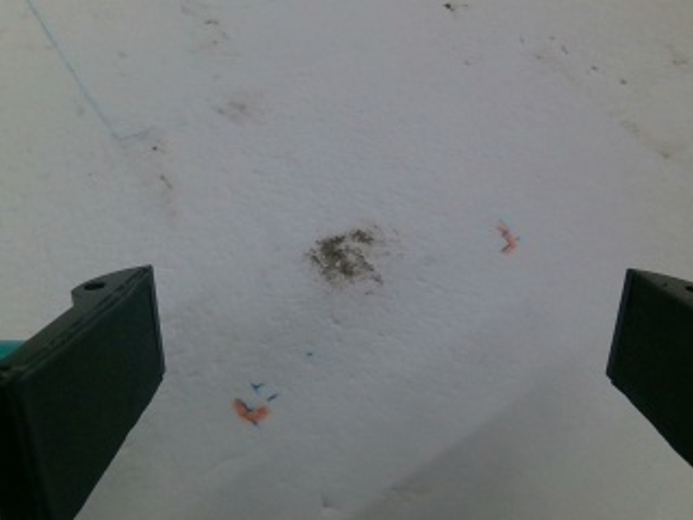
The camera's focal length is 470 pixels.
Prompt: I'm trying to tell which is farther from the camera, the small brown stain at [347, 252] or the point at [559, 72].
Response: point at [559, 72]

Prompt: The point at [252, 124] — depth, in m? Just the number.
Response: 0.172

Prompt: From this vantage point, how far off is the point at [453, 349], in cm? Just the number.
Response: 13.8

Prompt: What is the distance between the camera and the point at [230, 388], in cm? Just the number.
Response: 12.3

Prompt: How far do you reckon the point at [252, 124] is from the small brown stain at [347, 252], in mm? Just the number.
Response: 63

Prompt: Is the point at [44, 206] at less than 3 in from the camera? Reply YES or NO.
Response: NO

